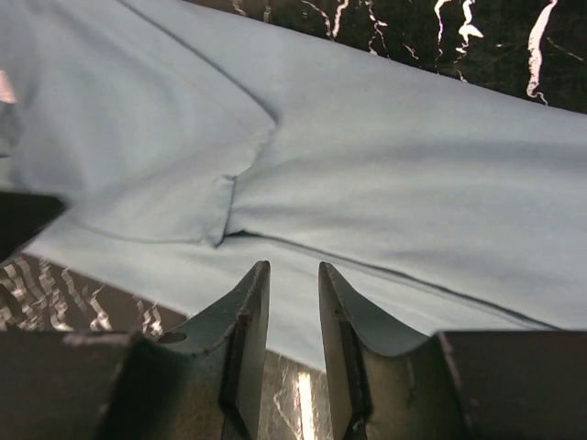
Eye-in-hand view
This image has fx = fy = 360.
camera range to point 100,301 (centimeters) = 36.7
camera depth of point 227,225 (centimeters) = 29.3
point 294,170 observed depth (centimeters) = 26.2
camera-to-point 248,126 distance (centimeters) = 26.2
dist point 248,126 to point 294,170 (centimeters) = 4.7
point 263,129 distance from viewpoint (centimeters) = 26.0
